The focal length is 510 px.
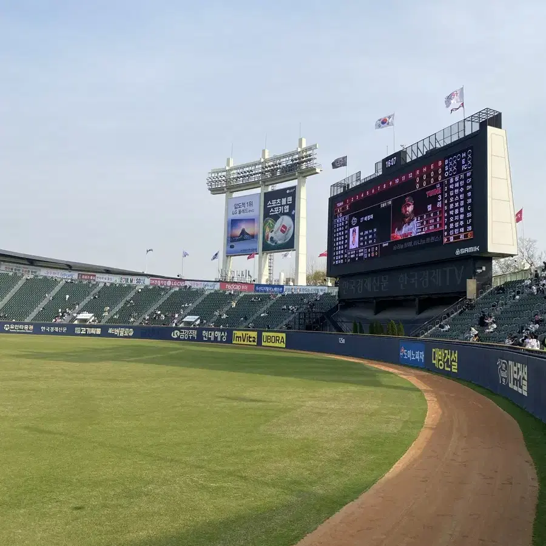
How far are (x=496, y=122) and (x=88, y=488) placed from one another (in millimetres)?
27437

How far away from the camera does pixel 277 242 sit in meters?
55.8

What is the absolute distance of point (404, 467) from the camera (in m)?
7.67

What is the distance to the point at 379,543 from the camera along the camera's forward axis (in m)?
5.00

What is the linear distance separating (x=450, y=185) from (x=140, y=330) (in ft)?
116

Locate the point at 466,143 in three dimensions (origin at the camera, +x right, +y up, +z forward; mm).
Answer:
(10499, 7016, 27453)

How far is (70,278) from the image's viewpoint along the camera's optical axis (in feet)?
219

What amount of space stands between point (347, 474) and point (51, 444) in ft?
15.6

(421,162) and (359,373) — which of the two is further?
(421,162)

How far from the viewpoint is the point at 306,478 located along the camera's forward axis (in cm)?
682

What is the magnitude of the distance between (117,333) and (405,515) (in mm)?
51140

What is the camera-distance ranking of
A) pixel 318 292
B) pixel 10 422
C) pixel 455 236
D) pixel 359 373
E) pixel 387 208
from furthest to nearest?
1. pixel 318 292
2. pixel 387 208
3. pixel 455 236
4. pixel 359 373
5. pixel 10 422

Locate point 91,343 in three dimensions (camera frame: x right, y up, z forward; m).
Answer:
(-14.61, -5.63, 40.75)

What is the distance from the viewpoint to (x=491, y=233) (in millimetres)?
26000

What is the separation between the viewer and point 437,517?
18.8ft

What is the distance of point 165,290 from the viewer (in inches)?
2591

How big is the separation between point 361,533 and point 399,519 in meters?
0.70

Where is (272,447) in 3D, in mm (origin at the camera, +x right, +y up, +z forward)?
(-5, -2887, 8391)

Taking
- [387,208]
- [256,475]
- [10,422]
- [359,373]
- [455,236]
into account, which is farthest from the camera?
[387,208]

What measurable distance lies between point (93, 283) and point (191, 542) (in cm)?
6624

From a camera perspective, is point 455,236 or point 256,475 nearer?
point 256,475

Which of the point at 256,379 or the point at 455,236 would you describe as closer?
the point at 256,379

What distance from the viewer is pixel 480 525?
18.2 feet
